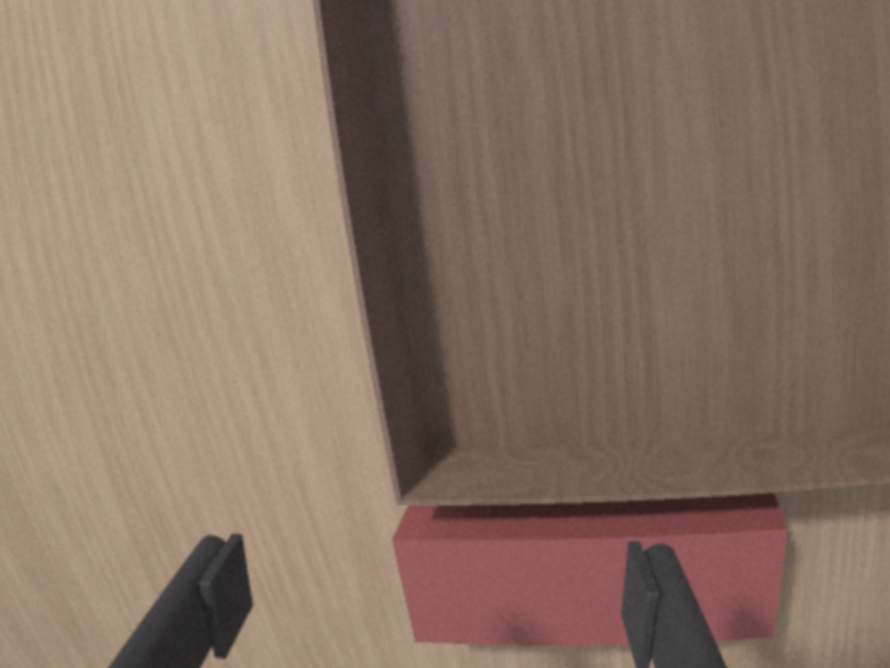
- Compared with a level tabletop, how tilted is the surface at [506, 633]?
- ~0 degrees
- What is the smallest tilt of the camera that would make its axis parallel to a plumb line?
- ~23 degrees
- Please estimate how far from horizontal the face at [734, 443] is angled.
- ~89 degrees
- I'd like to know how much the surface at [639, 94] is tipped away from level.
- ~0 degrees
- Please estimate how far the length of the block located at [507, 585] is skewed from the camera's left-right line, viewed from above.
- ~8 degrees
